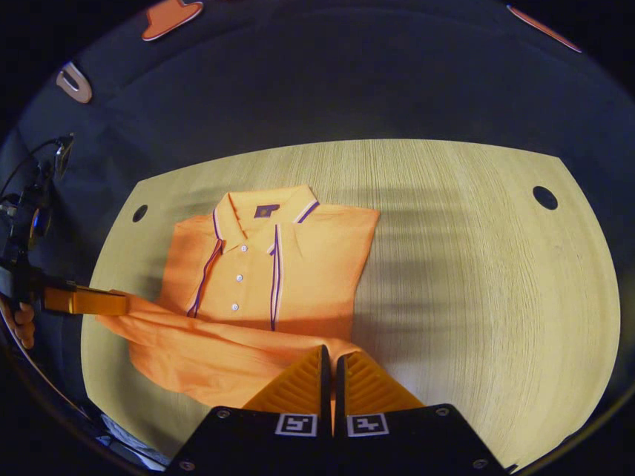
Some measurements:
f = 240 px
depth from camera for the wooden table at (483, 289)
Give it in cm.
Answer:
About 22 centimeters.
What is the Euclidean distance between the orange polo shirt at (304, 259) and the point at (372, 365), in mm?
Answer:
My estimate is 184 millimeters.
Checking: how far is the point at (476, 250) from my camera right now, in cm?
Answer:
Its depth is about 25 centimeters.
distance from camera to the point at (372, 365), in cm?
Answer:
It's 11 centimeters away.
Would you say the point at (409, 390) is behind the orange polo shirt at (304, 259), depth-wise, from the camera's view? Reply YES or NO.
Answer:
NO
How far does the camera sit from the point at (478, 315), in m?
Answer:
Approximately 0.21 meters.
